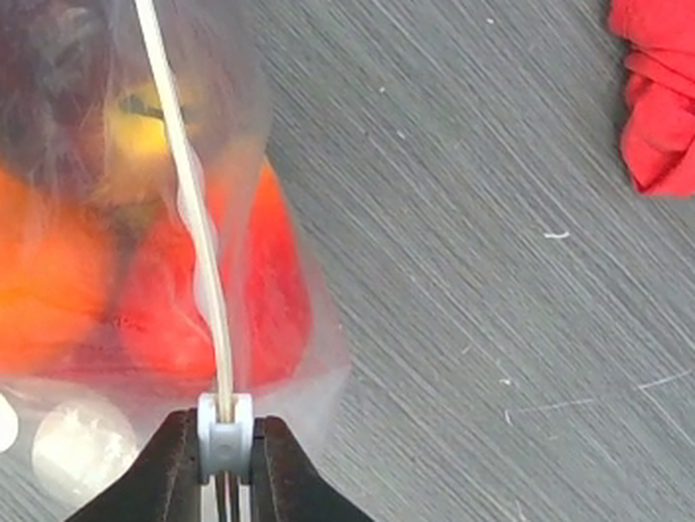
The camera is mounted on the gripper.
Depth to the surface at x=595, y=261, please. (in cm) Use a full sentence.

The surface at x=595, y=261 is at a depth of 39.0 centimeters.

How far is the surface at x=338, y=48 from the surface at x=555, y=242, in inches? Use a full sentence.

Going straight from the surface at x=338, y=48 to the surface at x=555, y=242 covers 5.3 inches.

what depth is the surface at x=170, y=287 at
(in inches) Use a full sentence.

The surface at x=170, y=287 has a depth from the camera of 7.7 inches.

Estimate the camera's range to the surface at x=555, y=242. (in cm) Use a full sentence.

From the lens, the surface at x=555, y=242 is about 38.5 centimeters away.

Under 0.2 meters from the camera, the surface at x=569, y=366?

No

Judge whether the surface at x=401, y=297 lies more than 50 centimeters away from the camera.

No

